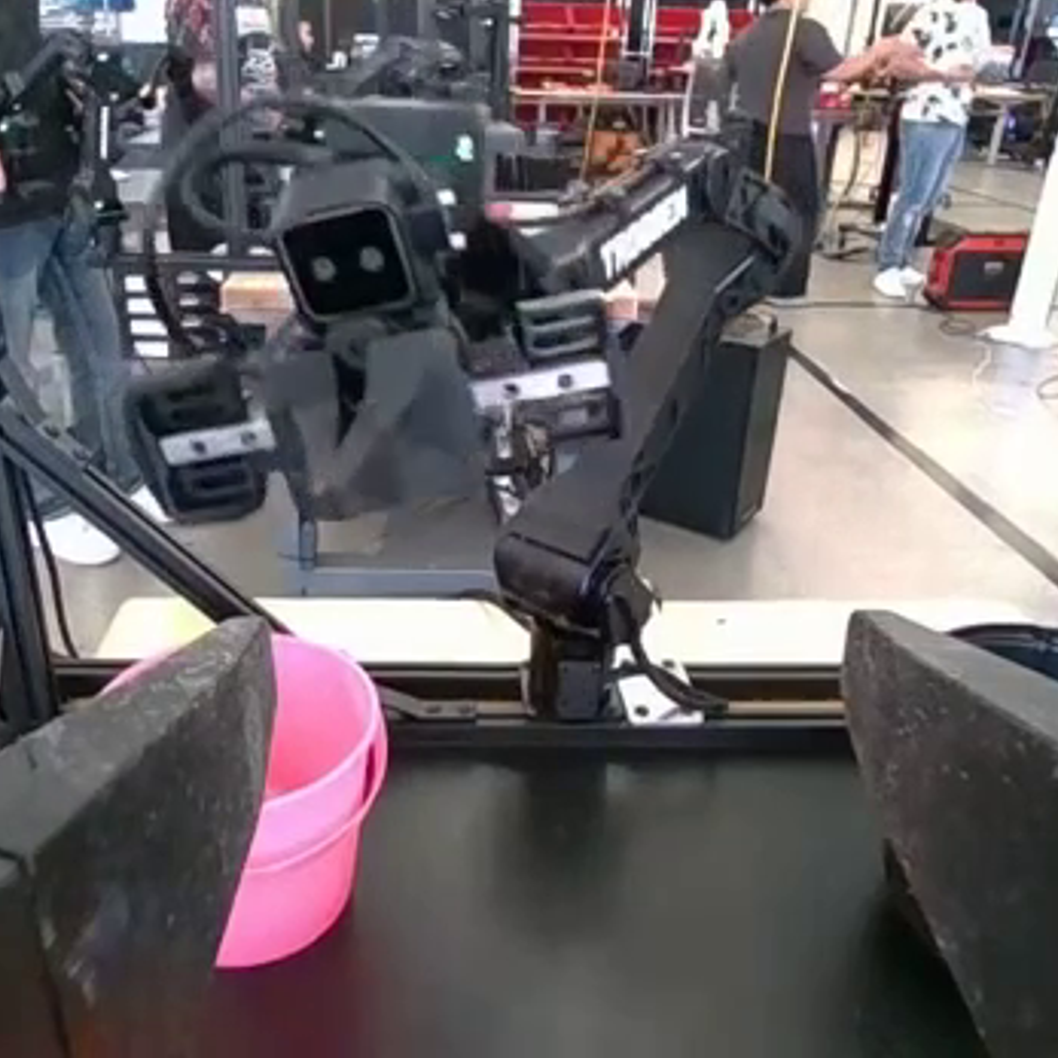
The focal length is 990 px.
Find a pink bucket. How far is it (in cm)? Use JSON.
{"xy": [327, 727], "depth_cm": 54.8}
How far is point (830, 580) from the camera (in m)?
2.54
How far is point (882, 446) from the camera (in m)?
3.45
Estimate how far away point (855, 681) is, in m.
0.10
